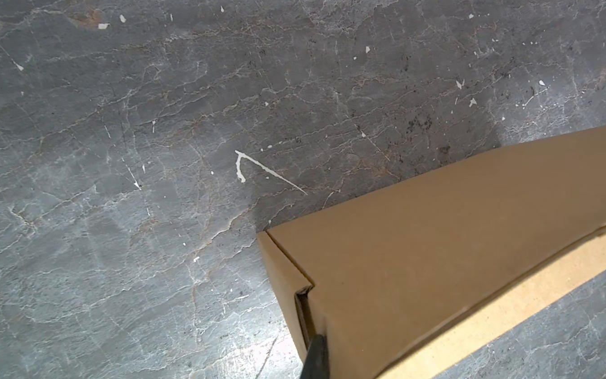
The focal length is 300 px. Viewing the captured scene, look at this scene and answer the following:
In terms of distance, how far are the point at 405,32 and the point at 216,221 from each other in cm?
24.7

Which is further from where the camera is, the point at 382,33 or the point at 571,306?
the point at 571,306

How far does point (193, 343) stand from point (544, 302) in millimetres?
242

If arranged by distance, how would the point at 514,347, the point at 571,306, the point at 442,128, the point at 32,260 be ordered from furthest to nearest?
the point at 571,306 → the point at 514,347 → the point at 442,128 → the point at 32,260

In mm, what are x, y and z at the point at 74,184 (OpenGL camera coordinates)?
(-158, 4, -231)

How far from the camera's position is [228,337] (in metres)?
0.26

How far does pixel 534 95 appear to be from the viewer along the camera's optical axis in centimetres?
33.5

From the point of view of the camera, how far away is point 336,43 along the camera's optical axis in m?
0.28

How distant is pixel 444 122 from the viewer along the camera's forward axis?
11.95 inches

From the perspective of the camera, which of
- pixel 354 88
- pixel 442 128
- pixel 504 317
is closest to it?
pixel 504 317

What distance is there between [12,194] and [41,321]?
0.273 feet

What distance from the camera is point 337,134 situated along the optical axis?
0.28 meters

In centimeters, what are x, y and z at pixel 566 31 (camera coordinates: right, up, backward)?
(33.6, 18.8, -34.8)

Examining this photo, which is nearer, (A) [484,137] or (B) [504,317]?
(B) [504,317]

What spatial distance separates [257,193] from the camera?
25.9 cm

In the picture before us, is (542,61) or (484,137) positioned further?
(542,61)

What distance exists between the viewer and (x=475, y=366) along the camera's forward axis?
0.31 metres

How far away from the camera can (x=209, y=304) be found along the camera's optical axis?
0.25 metres

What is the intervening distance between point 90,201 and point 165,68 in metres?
0.11

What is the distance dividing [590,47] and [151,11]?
0.51 meters

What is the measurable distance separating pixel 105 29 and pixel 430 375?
0.28 meters

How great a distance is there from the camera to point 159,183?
9.55 inches

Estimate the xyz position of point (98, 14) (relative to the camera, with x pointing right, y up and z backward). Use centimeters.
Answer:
(-14.6, 11.9, -23.3)
